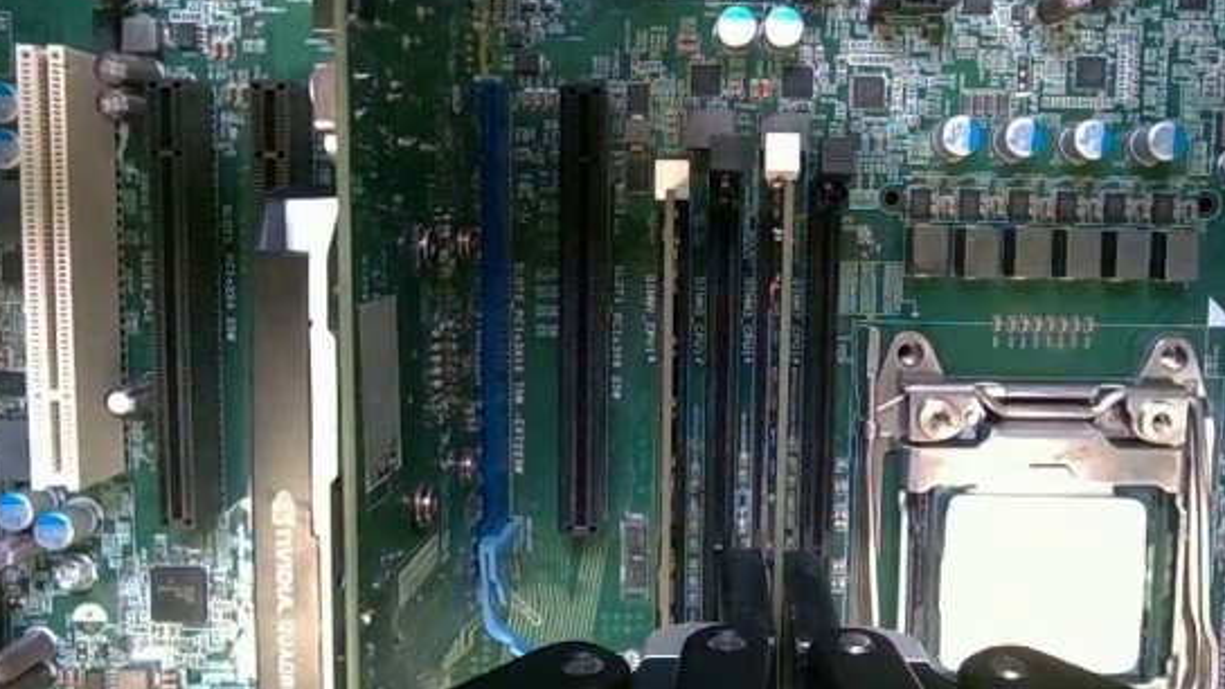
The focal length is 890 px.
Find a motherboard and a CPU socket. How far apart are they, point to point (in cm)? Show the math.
Motherboard: at (1041, 23), depth ≈ 18.1 cm
CPU socket: at (1041, 532), depth ≈ 18.2 cm
Difference across the image ≈ 10.5 cm
Depth difference = 18.2 - 18.1 = 0.1 cm
Straight-line distance = sqrt(difference across the image^2 + depth difference^2) = sqrt(10.5^2 + 0.1^2) = 10.5 cm
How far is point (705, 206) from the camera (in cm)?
17.5
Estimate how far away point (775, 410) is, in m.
0.18
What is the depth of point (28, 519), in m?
0.18
